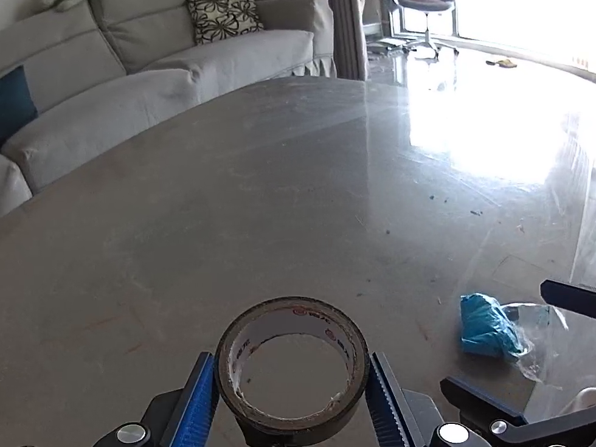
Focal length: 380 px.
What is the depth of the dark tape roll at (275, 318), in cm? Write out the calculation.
Real size ≈ 4.6 cm
Edges: (228, 406), (361, 333)
Size in the image = √((361 - 228)² + (406 - 333)²) = 152 px
Distance = focal length · real size / size in the image = 380 · 4.6 / 152 = 11.5 cm
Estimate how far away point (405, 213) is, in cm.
31.7
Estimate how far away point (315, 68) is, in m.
1.715
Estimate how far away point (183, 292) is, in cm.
28.0
